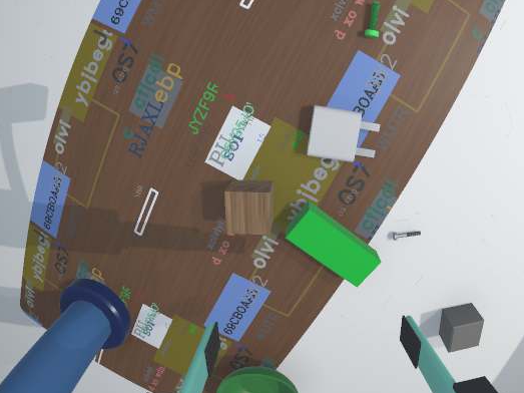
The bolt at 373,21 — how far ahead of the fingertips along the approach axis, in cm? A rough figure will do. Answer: 10 centimetres
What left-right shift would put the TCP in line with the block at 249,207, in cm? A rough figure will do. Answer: left: 4 centimetres
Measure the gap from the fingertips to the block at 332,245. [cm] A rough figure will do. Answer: 12 centimetres
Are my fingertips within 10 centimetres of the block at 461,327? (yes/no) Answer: no
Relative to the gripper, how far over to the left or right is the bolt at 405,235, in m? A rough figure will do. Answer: right: 0.09 metres
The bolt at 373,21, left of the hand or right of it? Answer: right
